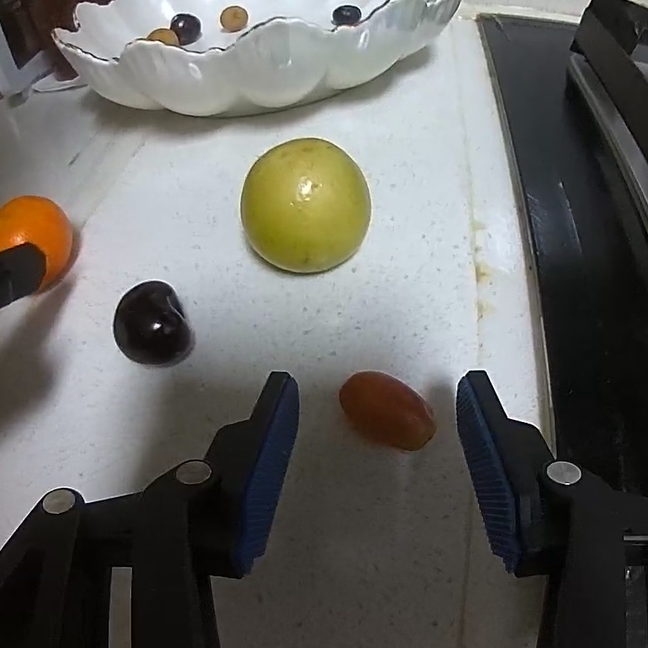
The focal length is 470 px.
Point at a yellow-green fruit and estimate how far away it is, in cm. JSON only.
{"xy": [304, 204], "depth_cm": 15.1}
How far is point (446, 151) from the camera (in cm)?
22.7
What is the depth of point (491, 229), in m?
0.19
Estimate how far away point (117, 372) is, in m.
0.15
